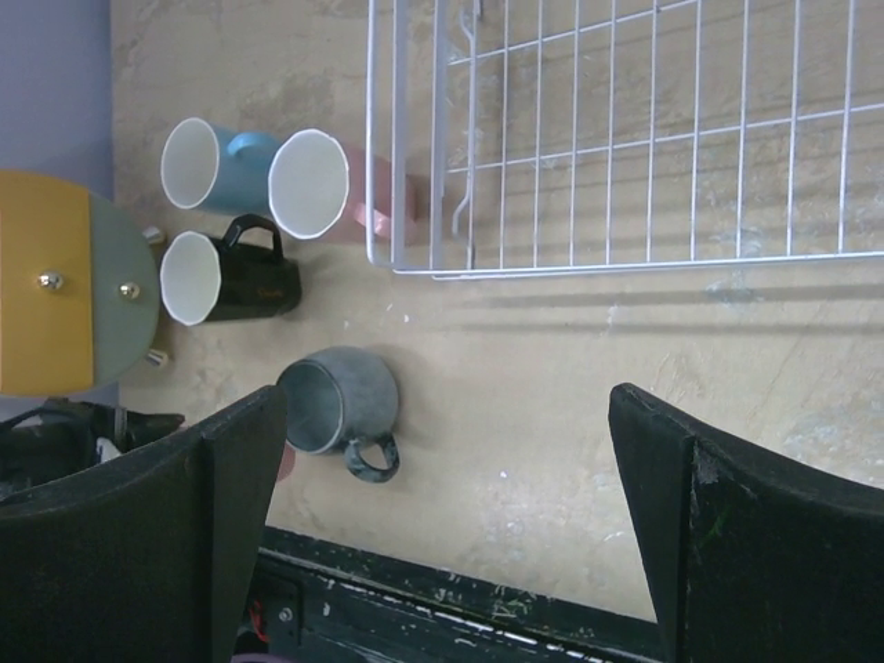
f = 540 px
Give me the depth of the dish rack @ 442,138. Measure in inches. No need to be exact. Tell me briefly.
Roughly 17 inches.
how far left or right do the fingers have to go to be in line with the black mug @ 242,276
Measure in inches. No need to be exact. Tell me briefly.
Something like 7 inches to the left.
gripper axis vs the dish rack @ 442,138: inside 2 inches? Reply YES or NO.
NO
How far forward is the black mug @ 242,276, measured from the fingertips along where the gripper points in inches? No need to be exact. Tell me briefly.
About 11 inches, forward only.
